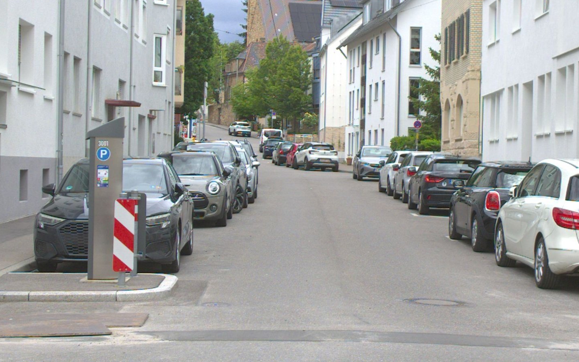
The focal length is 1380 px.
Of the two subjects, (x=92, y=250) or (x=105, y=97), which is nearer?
(x=92, y=250)

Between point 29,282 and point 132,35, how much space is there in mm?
25368

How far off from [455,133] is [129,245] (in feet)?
153

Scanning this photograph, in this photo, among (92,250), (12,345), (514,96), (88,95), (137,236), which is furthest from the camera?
(514,96)

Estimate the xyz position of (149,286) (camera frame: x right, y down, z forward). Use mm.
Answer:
(-1467, 1098, 14519)

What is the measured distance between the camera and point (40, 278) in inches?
605

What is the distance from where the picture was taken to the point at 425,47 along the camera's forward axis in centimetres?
7685

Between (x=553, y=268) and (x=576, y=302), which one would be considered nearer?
(x=576, y=302)

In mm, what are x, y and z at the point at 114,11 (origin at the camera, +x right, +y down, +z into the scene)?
(-4558, -4394, 36095)

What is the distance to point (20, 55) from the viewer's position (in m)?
23.8

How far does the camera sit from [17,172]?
23.8 meters

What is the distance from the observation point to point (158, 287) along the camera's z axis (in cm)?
1452

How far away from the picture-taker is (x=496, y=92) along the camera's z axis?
45963 millimetres

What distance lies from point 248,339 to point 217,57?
65.5 metres

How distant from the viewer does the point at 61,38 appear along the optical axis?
2814 cm

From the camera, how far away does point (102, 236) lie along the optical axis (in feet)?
53.0

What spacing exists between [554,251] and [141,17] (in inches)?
1053

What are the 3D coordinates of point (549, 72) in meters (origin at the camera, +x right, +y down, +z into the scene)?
(6.84, -2.84, 36.65)

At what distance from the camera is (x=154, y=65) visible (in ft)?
150

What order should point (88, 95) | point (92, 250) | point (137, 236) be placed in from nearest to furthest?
point (137, 236) < point (92, 250) < point (88, 95)

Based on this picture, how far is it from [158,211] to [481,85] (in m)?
38.5

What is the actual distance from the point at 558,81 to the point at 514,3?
8095 millimetres
